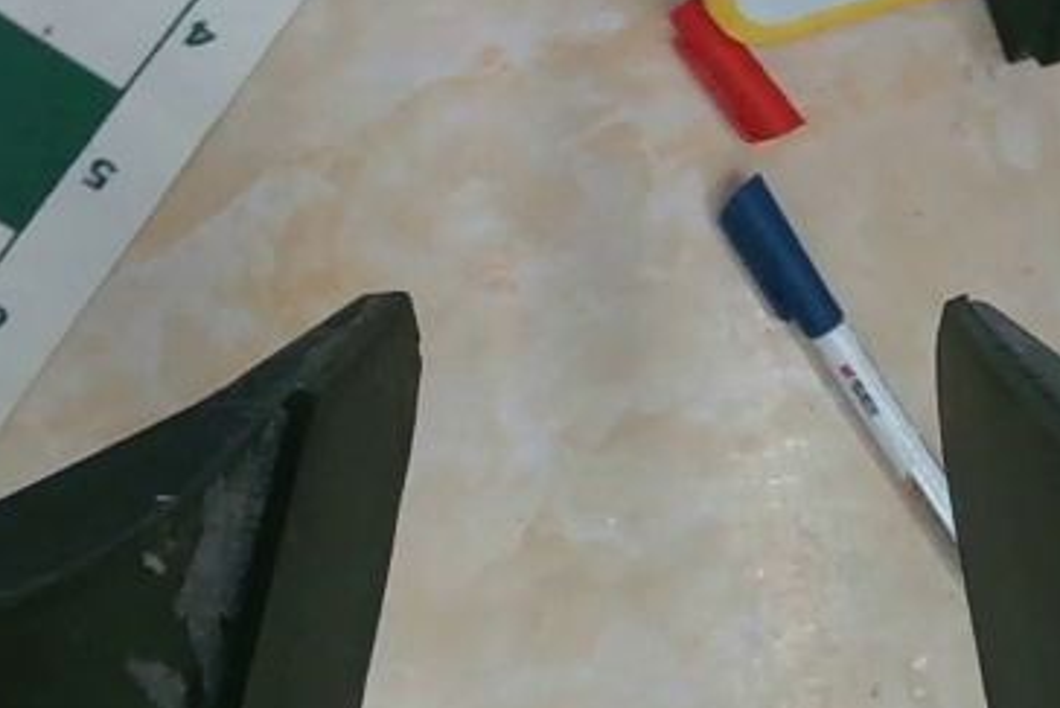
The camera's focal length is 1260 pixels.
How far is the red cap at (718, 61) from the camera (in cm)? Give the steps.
Physical size ~ 4.0 cm
Endpoints: (675, 8), (778, 135)
Apparent size = sqrt((778 - 675)**2 + (135 - 8)**2) = 164 px
Distance from the camera = focal length * physical size / apparent size = 1260 * 4.0 / 164 = 30.7 cm
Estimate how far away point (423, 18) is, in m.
0.297
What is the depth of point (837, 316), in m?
0.310
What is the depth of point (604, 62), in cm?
30.9
